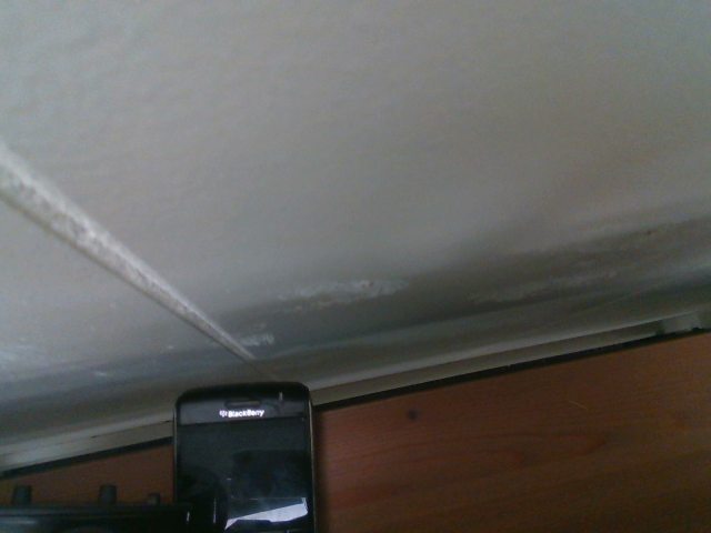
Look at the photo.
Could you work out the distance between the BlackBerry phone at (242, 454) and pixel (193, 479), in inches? 0.8 inches.
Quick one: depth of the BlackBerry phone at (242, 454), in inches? 11.1 inches.
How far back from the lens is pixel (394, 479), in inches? 11.8 inches.
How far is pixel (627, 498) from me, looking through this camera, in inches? 12.1 inches.
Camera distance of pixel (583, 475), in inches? 12.1 inches.
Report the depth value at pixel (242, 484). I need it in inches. 11.0 inches.
